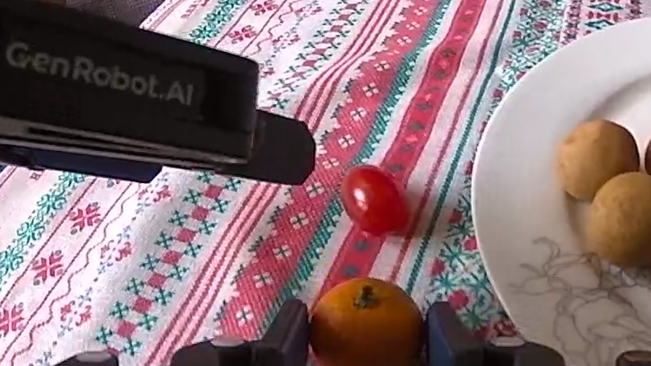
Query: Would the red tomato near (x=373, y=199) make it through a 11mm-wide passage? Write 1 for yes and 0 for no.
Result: 0
